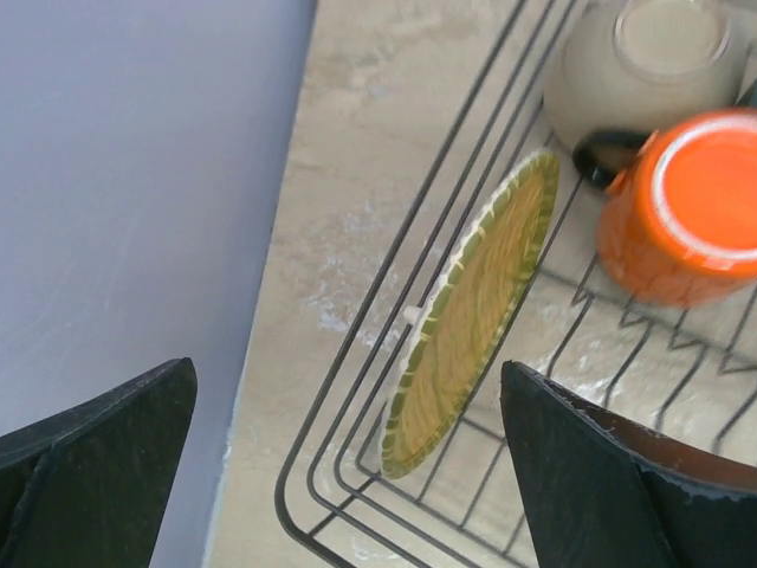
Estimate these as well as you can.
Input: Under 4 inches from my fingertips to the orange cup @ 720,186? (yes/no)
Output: no
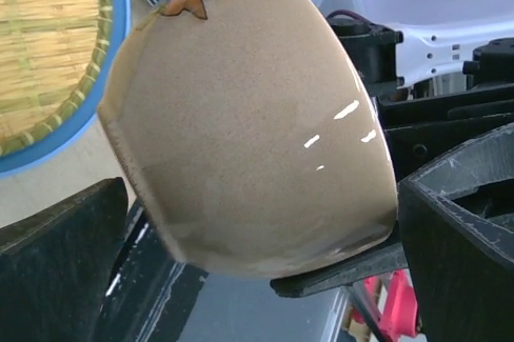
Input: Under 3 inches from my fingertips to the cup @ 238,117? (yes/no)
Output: yes
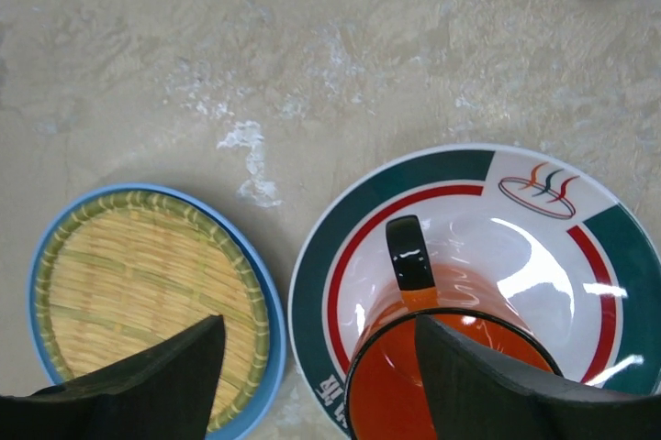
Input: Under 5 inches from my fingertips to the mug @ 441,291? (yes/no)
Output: yes
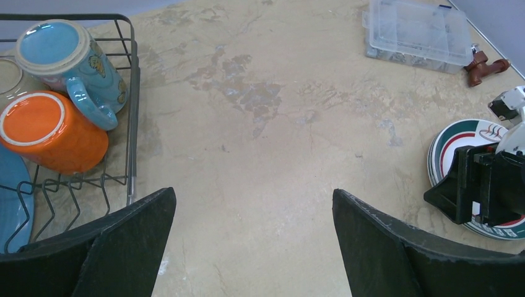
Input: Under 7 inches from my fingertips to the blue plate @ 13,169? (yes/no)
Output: no
